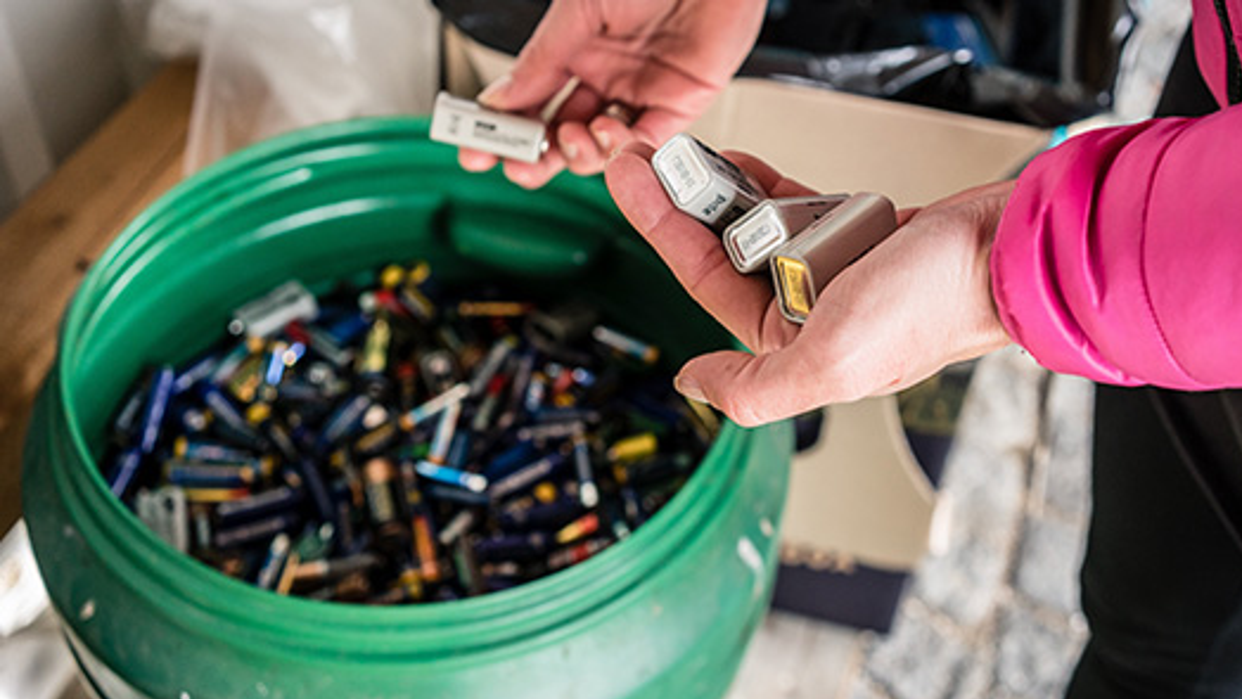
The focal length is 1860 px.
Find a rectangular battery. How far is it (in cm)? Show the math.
Pixel: (828, 249)
Edge pixels: (776, 299), (885, 197)
Apparent span = √((885 - 776)² + (299 - 197)²) = 149 px
Real span ≈ 4.6 cm
Distance = focal length · real span / apparent span = 1860 · 4.6 / 149 = 57.4 cm
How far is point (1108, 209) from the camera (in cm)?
50.5
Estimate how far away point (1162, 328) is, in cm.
49.8
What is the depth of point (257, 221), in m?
0.814
